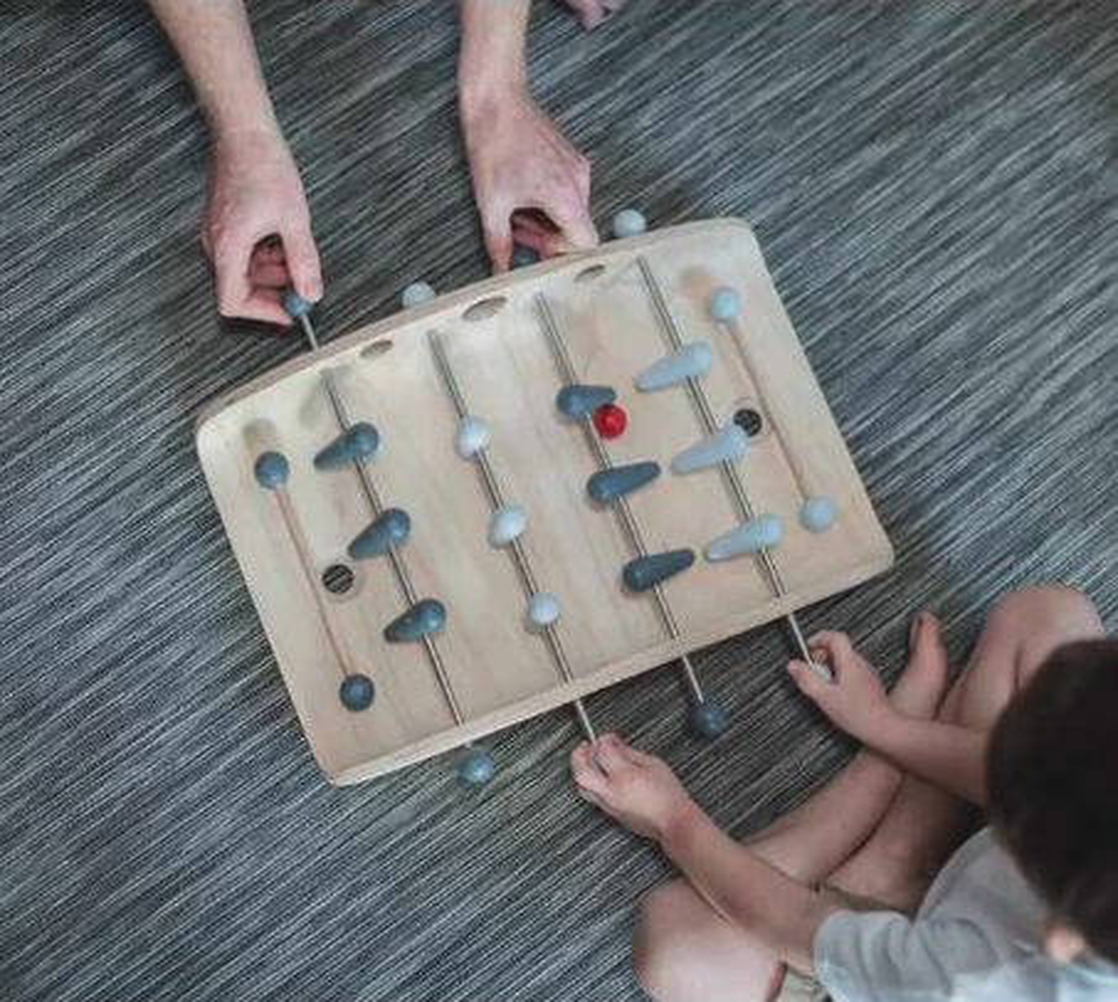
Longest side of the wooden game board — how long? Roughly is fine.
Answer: approx. 0.5 meters
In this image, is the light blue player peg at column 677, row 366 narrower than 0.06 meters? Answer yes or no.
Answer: yes
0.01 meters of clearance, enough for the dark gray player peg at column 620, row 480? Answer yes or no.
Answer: no
